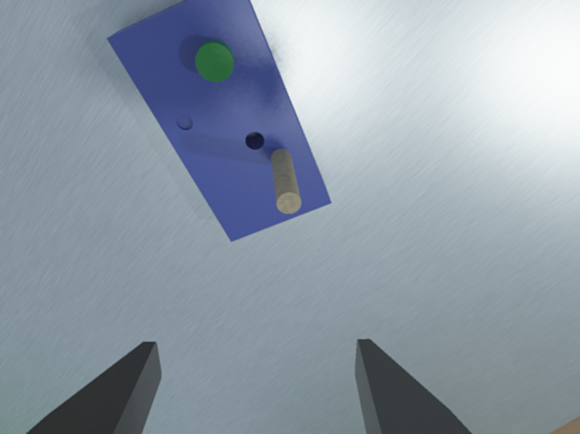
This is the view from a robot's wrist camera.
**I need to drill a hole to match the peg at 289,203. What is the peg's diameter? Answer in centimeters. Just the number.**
1.4

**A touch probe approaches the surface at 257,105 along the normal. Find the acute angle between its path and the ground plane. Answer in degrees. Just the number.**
90

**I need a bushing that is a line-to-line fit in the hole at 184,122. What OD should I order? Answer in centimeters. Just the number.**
1.0

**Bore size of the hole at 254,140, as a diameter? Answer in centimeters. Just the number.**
1.3

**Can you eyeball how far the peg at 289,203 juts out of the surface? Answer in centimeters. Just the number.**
6.2

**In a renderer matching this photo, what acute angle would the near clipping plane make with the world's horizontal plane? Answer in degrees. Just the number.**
33

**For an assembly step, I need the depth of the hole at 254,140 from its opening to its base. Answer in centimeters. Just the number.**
2.1

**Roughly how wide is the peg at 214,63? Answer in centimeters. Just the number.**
2.2

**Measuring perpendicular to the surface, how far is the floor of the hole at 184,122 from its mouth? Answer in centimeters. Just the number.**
0.3

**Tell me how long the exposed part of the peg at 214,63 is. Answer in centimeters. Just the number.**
1.1

